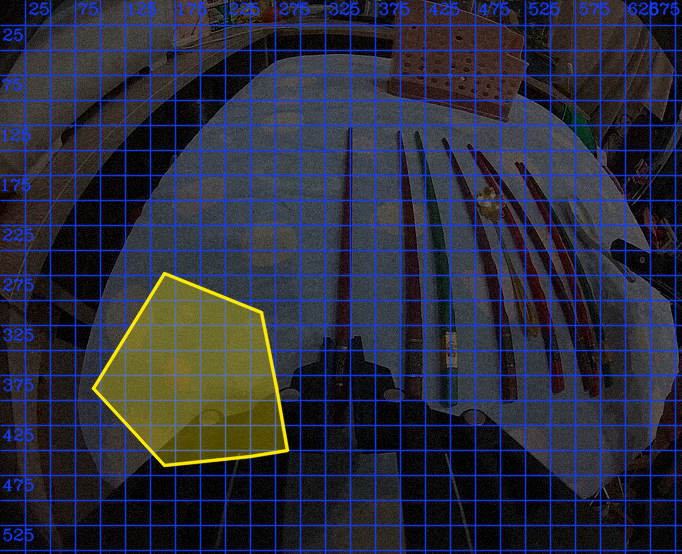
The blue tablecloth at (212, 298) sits 138 millimetres from the camera.
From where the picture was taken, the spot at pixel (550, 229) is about 176 millimetres away.
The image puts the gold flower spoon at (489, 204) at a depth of 177 millimetres.
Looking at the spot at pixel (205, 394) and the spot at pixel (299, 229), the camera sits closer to the spot at pixel (205, 394).
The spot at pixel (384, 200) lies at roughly 179 millimetres from the camera.
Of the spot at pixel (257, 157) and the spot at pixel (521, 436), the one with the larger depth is the spot at pixel (257, 157).
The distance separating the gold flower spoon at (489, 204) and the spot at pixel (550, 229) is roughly 72 millimetres.
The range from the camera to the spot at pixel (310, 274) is 148 millimetres.
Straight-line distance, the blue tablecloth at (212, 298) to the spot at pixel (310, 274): 59 millimetres.
